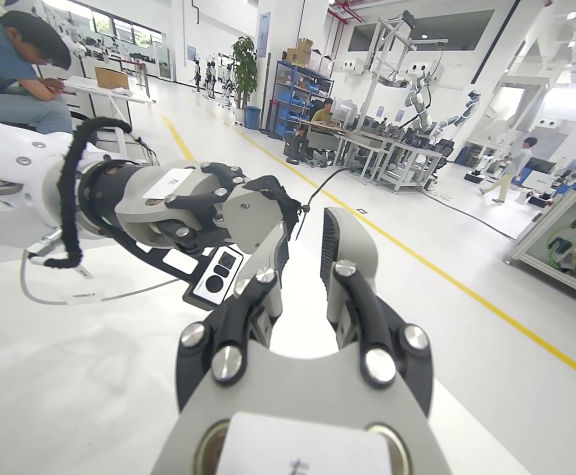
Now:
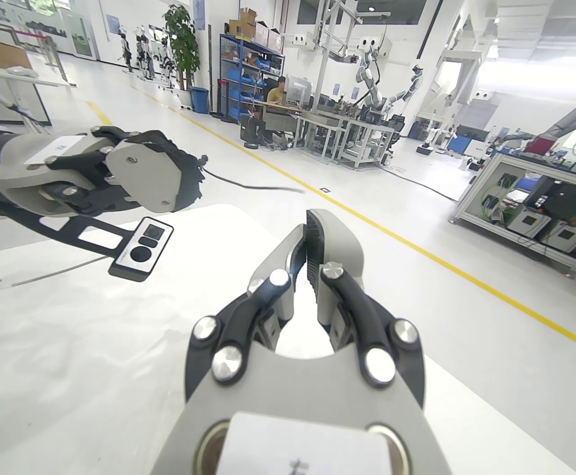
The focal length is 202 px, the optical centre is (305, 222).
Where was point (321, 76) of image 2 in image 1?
[368, 99]
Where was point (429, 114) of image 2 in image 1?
[481, 141]
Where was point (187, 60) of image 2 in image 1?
[246, 82]
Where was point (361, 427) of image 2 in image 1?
on the gripper
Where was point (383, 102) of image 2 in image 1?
[432, 126]
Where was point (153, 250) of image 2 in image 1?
[224, 280]
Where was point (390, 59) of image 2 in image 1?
[441, 83]
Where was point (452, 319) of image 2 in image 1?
[507, 382]
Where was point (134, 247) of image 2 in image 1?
[209, 276]
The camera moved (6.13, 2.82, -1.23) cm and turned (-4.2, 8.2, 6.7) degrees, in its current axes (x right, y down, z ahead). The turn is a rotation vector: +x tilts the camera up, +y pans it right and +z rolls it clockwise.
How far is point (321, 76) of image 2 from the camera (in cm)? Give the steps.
Same point in image 1: (368, 99)
Lens distortion: small
Corrected for the turn = (368, 99) rotated by (4.2, -8.2, -6.7) degrees = (324, 77)
Shift in x = 324 - 321 = 3 px, too small to triangulate
Depth ≈ 381.6 cm
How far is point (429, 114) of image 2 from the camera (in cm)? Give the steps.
Same point in image 1: (481, 141)
Lens distortion: small
Corrected for the turn = (481, 141) rotated by (4.2, -8.2, -6.7) degrees = (430, 115)
Shift in x = 430 - 429 = 1 px, too small to triangulate
Depth ≈ 571.7 cm
